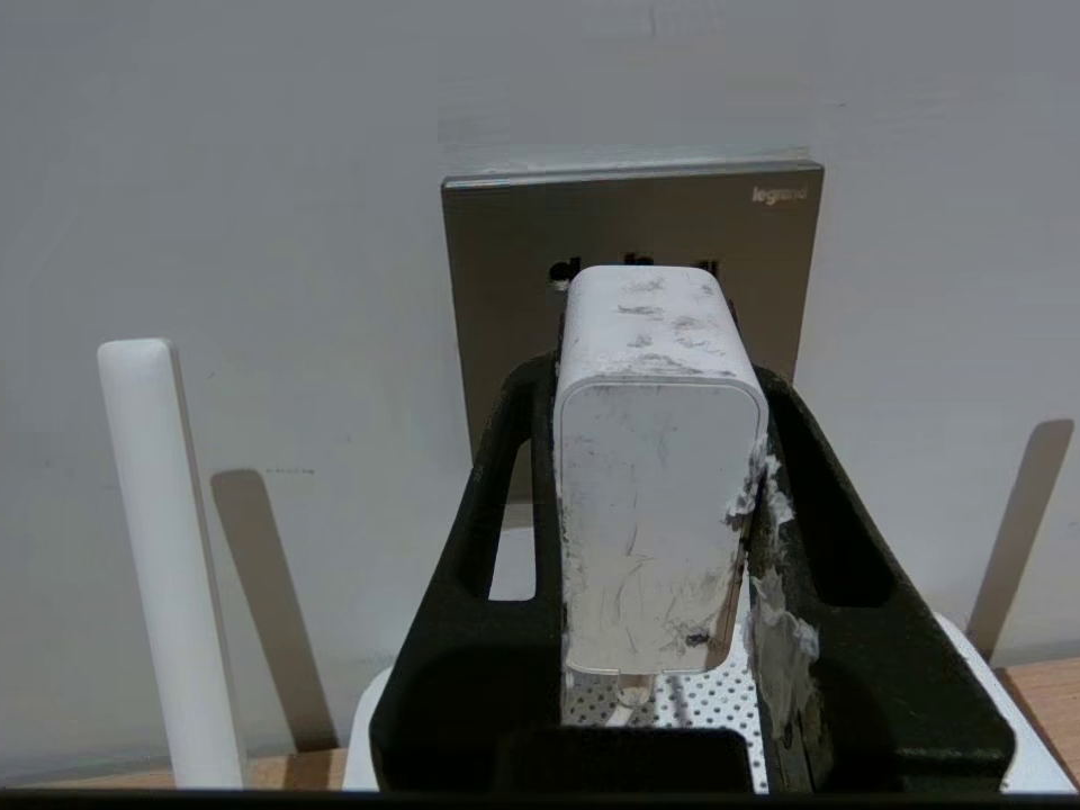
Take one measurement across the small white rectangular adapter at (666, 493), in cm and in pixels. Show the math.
True span: about 2.4 cm
Edges: (556, 493), (755, 493)
Span in the image = 755 - 556 = 199 px
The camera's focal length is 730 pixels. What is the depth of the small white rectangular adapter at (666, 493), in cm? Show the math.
Depth = focal length * true span / span in the image = 730 * 2.4 / 199 = 8.8 cm
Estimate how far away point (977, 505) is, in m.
0.227
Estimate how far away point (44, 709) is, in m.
0.238
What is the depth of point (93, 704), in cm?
23.8
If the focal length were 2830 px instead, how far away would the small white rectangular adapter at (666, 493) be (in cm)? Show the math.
Depth = focal length * true span / span in the image = 2830 * 2.4 / 199 = 34.1 cm
